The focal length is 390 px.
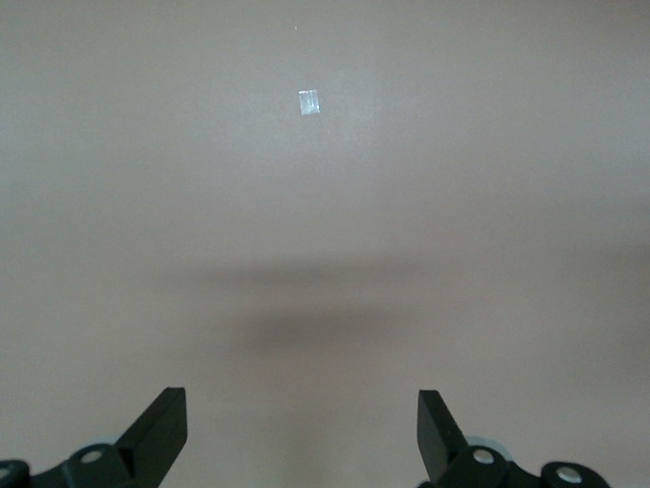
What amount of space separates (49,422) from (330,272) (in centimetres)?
49.3

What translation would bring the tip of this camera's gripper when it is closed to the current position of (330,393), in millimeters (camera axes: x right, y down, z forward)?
(14, 162, 441)

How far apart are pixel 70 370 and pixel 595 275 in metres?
0.797

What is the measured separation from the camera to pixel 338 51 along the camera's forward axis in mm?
507

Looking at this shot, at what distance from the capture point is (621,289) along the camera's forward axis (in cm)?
58.6

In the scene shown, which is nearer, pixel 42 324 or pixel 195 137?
pixel 195 137

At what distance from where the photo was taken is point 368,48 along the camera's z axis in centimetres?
50.7

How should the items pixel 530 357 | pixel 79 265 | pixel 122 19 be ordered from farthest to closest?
pixel 530 357, pixel 79 265, pixel 122 19

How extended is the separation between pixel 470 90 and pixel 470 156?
0.278 ft

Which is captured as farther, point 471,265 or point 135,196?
point 471,265

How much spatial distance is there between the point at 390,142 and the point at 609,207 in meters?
0.332

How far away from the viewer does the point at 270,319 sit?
579 mm

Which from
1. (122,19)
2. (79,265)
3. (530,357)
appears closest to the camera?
(122,19)

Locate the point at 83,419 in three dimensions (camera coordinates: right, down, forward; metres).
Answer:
(-0.377, 0.264, 0.602)

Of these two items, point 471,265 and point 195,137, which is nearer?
point 195,137

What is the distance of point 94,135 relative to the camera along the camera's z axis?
0.518 meters

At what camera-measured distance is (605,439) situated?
0.639m

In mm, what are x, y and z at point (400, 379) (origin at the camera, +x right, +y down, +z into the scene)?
(112, 202, 605)

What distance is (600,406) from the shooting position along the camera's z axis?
62.5cm

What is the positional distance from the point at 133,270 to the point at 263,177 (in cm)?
23.0

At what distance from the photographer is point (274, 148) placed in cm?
52.9

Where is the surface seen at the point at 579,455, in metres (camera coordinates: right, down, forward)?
(0.414, 0.342, 0.643)

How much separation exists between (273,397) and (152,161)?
0.386m

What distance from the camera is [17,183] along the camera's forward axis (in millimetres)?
528

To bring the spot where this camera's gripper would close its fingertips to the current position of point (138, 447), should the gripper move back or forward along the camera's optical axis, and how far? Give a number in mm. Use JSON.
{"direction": "back", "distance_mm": 50}

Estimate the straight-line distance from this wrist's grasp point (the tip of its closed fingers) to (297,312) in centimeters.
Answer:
41.6

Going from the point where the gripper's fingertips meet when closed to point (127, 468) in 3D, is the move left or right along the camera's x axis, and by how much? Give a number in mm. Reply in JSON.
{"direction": "left", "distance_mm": 46}
